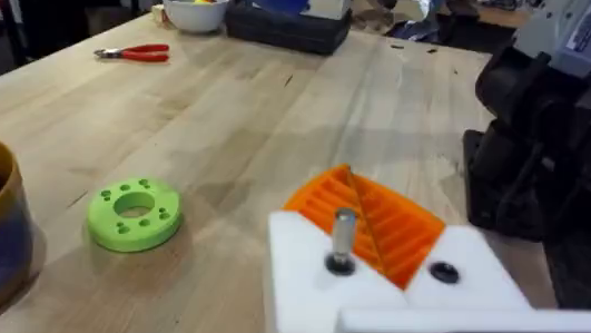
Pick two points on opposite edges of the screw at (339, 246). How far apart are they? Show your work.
Actual span ≈ 1.8 cm
Edge pixels: (339, 274), (341, 207)
Span in the image = √((341 - 339)² + (274 - 207)²) = 67 px
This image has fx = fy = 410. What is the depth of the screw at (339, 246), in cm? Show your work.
Depth = focal length × actual span / span in the image = 410 × 1.8 / 67 = 11.0 cm
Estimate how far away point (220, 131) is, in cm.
54.2
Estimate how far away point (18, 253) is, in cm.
30.7
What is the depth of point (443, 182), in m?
0.47
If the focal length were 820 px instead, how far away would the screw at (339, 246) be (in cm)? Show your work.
Depth = focal length × actual span / span in the image = 820 × 1.8 / 67 = 22.0 cm
